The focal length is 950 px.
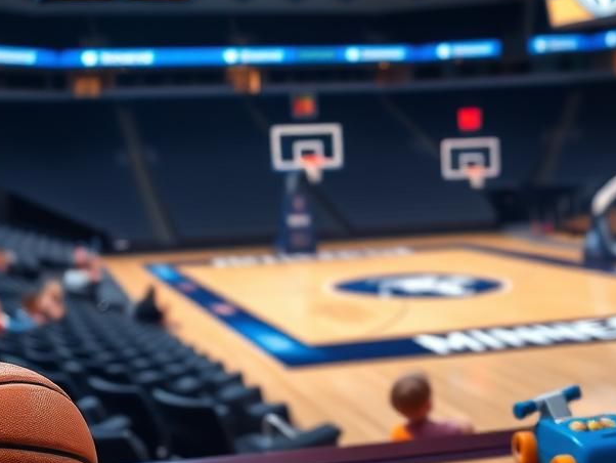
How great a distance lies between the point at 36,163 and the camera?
24.7 metres

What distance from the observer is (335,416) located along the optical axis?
793 centimetres

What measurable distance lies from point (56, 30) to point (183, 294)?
12.6 m

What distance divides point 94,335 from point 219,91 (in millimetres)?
17926

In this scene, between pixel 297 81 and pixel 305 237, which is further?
pixel 297 81

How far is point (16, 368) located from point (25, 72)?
24367 mm

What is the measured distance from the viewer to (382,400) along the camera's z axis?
8.44 m

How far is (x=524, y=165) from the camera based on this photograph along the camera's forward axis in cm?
2677

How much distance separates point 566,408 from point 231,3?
74.4 feet

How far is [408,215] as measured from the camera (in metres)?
24.9

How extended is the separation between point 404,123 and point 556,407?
2453 cm

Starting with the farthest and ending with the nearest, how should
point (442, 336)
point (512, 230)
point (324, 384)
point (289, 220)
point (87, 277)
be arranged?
point (512, 230) → point (289, 220) → point (87, 277) → point (442, 336) → point (324, 384)

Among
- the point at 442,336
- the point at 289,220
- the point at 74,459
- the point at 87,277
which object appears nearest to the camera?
the point at 74,459

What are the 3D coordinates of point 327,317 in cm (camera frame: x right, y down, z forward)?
(27, 115, 1275)

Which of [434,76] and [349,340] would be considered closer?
[349,340]

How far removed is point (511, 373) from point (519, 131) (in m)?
19.4

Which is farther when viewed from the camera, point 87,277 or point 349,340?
point 87,277

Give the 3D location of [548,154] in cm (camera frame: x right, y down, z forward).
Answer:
(684, -219, 2690)

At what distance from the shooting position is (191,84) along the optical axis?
2610 centimetres

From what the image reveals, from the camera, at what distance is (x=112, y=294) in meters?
15.0

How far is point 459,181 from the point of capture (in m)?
26.2

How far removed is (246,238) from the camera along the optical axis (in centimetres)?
2357

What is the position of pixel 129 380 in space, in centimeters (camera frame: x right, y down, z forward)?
(-119, 99, 630)
